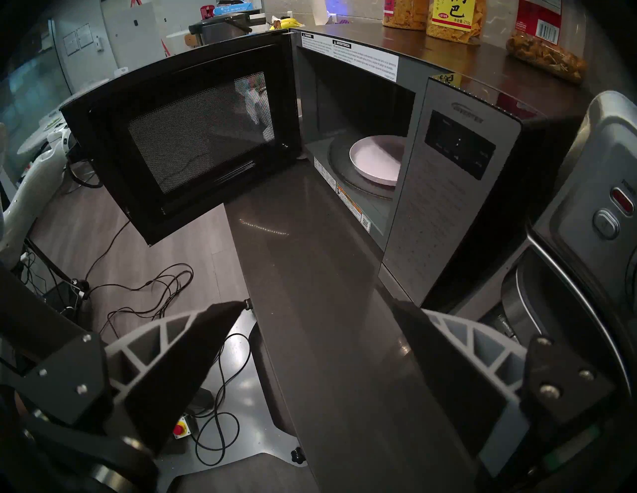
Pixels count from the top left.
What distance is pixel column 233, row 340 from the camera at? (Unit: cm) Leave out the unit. 109.9
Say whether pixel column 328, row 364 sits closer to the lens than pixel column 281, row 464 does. Yes
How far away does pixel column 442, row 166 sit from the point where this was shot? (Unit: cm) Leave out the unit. 19.4
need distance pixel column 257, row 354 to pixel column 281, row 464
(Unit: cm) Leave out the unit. 45.2
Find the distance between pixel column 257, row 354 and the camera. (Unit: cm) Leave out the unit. 106.6
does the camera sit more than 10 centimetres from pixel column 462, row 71 Yes
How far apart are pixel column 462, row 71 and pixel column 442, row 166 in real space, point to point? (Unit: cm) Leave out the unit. 9.3
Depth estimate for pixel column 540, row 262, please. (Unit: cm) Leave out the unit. 14.0
